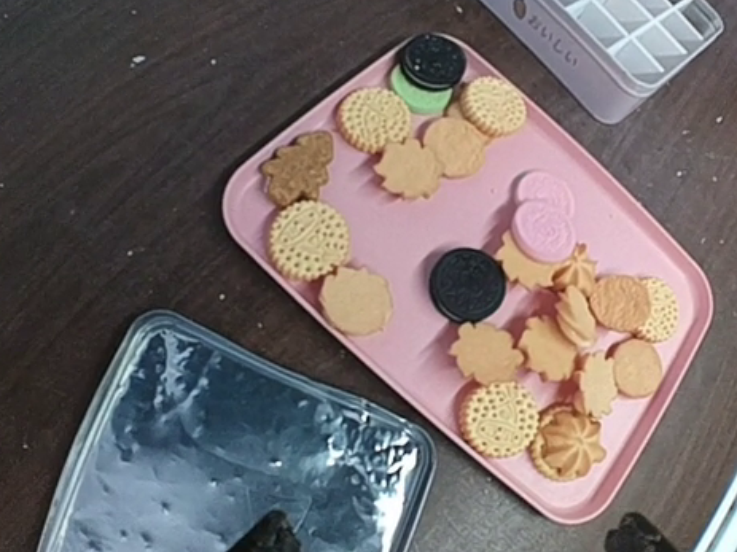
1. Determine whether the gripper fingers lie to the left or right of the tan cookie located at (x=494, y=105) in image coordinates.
Left
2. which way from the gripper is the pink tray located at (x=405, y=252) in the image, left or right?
Left
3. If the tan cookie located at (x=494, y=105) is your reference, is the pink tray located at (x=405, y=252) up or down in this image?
Down
